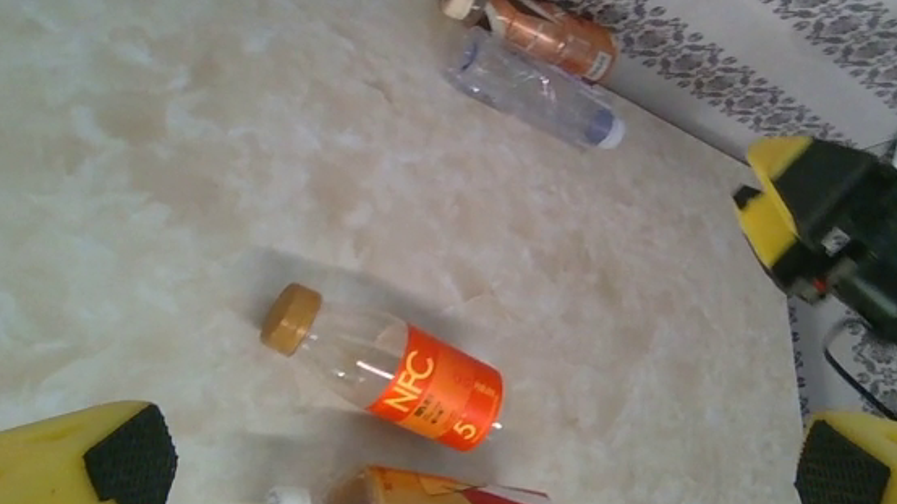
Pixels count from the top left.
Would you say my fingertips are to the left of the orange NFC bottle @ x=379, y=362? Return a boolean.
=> False
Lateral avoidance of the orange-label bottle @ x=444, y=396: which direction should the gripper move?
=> Right
